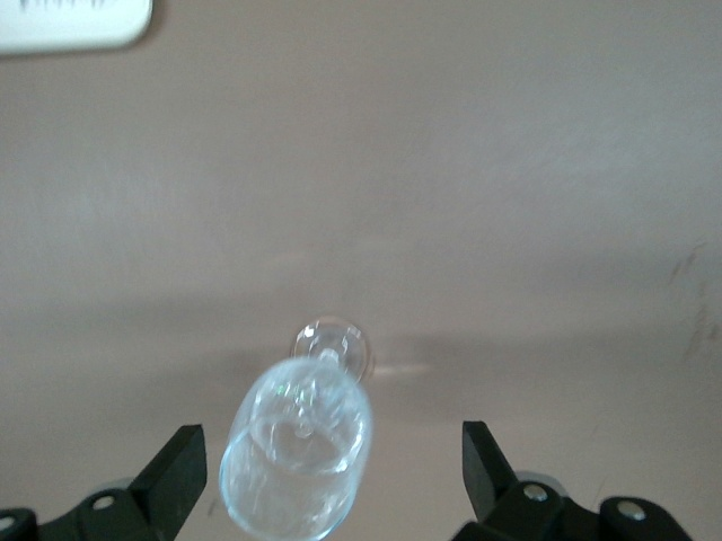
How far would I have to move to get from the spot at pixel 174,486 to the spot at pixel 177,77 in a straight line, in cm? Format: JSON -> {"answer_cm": 35}
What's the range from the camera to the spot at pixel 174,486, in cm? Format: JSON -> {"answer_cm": 12}
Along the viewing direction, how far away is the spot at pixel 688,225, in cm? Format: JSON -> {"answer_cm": 37}
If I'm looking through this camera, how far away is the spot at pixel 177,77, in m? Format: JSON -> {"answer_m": 0.37}
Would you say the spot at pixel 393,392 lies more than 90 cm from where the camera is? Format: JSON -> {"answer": false}
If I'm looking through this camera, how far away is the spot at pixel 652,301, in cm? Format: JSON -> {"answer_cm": 38}
